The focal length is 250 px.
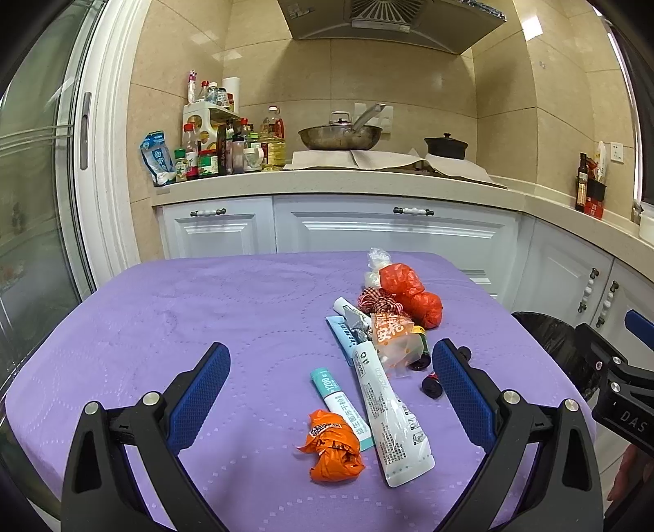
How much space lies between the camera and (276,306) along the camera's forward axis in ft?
1.160

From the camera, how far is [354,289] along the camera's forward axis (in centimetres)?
40.1

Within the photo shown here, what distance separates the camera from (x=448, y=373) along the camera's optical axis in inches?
3.58

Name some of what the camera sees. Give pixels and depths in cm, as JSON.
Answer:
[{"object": "teal tube", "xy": [339, 401], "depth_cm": 19.6}, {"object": "white tube", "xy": [388, 413], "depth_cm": 16.7}, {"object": "bench", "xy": [164, 311], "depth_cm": 32.2}, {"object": "crumpled orange wrapper", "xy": [333, 446], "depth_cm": 13.1}, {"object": "red plastic bags", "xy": [409, 291], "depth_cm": 28.8}]

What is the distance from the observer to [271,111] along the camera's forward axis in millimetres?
840

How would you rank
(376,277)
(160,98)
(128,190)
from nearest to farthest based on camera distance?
1. (376,277)
2. (128,190)
3. (160,98)

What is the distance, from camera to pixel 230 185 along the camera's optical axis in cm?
63.8

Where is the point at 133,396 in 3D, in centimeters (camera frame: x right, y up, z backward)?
(-20.5, -12.6, -17.6)

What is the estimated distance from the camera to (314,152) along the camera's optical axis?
788mm

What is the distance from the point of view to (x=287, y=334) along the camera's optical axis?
29.5cm

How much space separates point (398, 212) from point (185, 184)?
0.636 m

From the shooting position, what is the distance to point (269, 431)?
0.569 ft

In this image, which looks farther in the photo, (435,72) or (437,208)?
(435,72)

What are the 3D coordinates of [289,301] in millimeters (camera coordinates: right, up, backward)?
(-61, -39, -364)

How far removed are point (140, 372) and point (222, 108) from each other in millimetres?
951

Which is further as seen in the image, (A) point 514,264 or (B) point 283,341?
(A) point 514,264

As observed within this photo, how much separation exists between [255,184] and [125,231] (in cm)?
41.3

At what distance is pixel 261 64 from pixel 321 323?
4.344 feet
